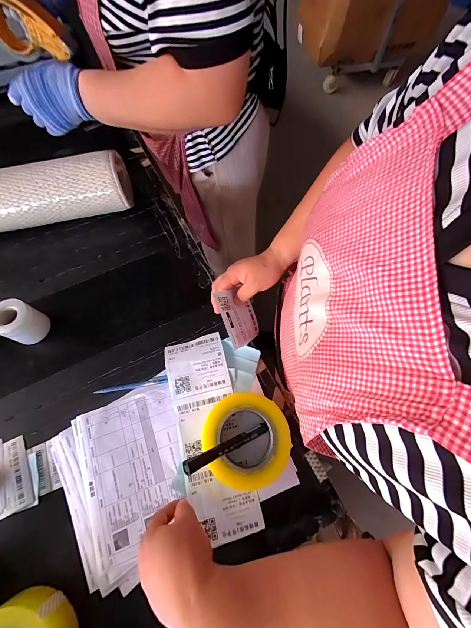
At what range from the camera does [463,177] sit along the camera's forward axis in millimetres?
177

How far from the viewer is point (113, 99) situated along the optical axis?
405 mm

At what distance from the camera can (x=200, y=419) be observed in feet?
1.402

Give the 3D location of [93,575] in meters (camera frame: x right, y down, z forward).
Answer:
(-0.187, 0.345, 0.351)

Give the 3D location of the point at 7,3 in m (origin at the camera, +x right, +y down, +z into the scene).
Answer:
(-0.451, -0.613, 0.527)

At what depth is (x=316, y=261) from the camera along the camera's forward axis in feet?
0.921

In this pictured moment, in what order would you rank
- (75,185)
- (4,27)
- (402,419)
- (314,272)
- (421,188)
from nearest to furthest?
(402,419), (421,188), (314,272), (75,185), (4,27)

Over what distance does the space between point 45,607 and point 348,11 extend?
2754mm

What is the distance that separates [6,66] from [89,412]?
0.968 metres

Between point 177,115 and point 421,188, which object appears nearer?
point 421,188

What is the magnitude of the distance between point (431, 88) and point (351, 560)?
42.3cm

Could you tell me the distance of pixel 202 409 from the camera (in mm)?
433

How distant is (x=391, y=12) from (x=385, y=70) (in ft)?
0.978

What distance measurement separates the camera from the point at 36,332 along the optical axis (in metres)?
0.467

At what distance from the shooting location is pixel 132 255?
1.808 feet

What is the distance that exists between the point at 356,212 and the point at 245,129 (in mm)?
498

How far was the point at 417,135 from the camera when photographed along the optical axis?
0.208m

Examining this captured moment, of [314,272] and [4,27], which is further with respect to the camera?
[4,27]

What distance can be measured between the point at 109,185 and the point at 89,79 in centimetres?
15.8

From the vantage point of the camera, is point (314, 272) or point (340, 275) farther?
point (314, 272)

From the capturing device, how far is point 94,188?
0.519 m

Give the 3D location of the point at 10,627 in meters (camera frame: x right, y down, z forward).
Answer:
(-0.261, 0.363, 0.309)

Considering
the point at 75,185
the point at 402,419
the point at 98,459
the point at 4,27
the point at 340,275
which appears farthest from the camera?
the point at 4,27
